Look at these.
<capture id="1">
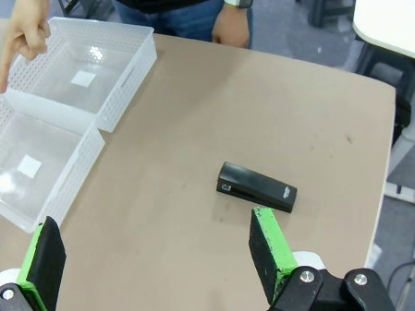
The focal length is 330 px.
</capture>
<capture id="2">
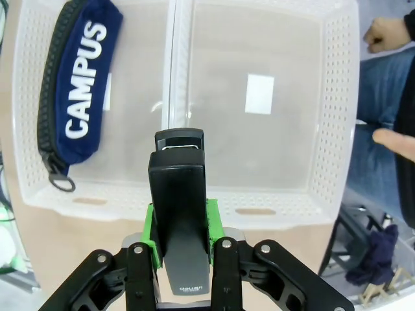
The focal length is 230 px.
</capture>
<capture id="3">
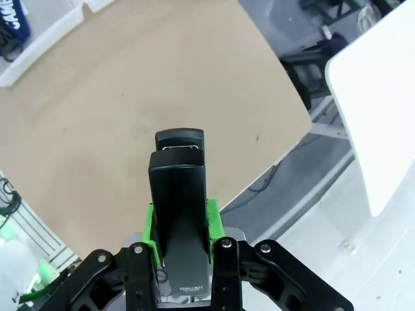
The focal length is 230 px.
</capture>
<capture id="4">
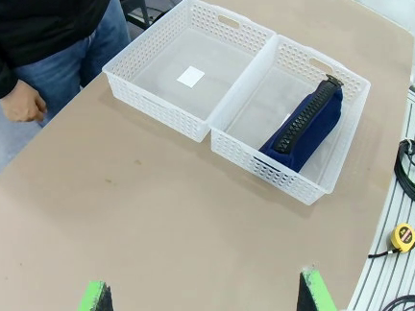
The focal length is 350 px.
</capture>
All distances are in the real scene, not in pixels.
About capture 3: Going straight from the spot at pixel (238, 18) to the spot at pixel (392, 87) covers 61.1 cm.
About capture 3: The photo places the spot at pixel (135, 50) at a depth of 38.1 cm.
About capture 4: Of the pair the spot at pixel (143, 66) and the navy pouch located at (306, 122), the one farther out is the spot at pixel (143, 66).
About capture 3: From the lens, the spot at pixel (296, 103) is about 49.8 cm away.
